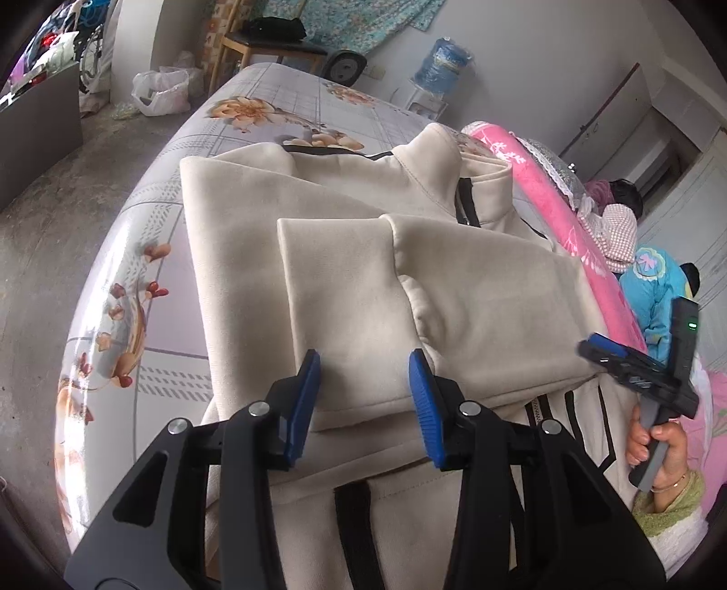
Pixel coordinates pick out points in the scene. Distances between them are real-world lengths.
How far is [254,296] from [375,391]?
6.8 cm

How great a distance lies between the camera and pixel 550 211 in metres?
0.480

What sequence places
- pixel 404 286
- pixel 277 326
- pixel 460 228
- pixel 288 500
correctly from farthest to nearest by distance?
pixel 460 228 > pixel 404 286 > pixel 277 326 > pixel 288 500

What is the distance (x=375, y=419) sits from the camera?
4.59 inches

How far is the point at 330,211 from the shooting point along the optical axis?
17.3 cm

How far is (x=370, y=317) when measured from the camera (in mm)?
132

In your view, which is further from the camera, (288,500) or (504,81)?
(504,81)

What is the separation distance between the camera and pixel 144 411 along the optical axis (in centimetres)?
8.2

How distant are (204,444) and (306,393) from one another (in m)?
0.038

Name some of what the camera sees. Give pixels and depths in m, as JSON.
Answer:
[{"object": "bed", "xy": [150, 254], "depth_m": 0.119}, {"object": "pink blanket", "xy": [550, 200], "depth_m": 0.494}]

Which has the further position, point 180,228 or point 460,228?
point 460,228

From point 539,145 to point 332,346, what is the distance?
908 mm

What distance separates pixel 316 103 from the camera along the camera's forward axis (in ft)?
1.031

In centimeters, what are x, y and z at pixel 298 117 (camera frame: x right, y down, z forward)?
(-7.6, -19.4, 26.6)

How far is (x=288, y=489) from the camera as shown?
86 mm

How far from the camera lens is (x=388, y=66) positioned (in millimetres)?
1381

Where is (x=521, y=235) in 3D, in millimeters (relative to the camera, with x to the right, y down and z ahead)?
(211, -73, 332)

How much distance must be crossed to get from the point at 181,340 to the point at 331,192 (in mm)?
130
